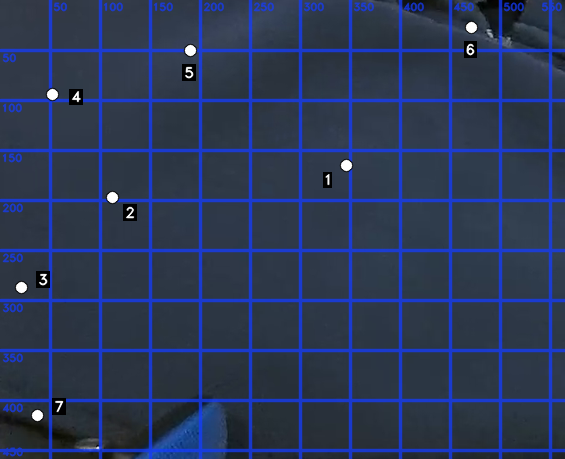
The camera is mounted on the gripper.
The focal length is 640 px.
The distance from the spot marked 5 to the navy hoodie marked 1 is 6.2 cm.
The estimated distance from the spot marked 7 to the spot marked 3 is 3.4 cm.
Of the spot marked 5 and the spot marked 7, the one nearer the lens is the spot marked 7.
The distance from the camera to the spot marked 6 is 23.4 cm.
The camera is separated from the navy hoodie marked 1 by 17.6 cm.
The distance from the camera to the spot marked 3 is 15.5 cm.
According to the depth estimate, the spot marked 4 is 18.5 cm from the camera.
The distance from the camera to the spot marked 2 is 17.0 cm.
